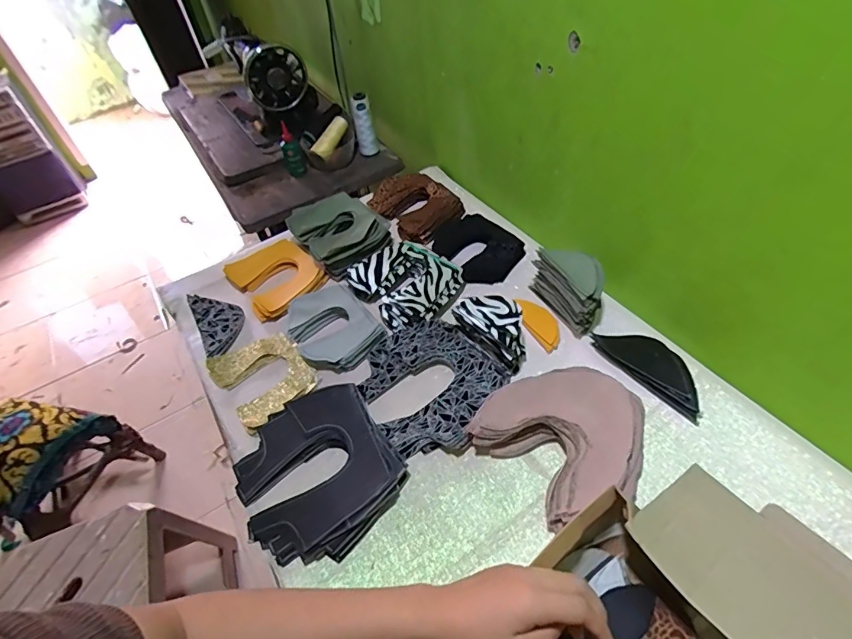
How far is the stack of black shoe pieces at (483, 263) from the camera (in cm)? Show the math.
Edges: (444, 223), (507, 276)
Real size ≈ 14.9 cm
Apparent size = √((507 - 444)² + (276 - 223)²) = 82 px
Focal length ≈ 470 px
Depth = focal length · real size / apparent size = 470 · 14.9 / 82 = 85.4 cm
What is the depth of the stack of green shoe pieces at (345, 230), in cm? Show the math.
Edges: (307, 252), (369, 207)
Real size ≈ 14.2 cm
Apparent size = √((369 - 307)² + (252 - 207)²) = 77 px
Depth = focal length · real size / apparent size = 470 · 14.2 / 77 = 86.7 cm
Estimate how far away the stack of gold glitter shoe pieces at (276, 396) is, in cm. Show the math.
Edges: (241, 422), (313, 368)
Real size ≈ 13.7 cm
Apparent size = √((313 - 241)² + (422 - 368)²) = 90 px
Depth = focal length · real size / apparent size = 470 · 13.7 / 90 = 71.5 cm
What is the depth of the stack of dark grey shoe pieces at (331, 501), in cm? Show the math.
Edges: (368, 411), (251, 539)
Real size ≈ 21.9 cm
Apparent size = √((368 - 251)² + (539 - 411)²) = 173 px
Depth = focal length · real size / apparent size = 470 · 21.9 / 173 = 59.5 cm
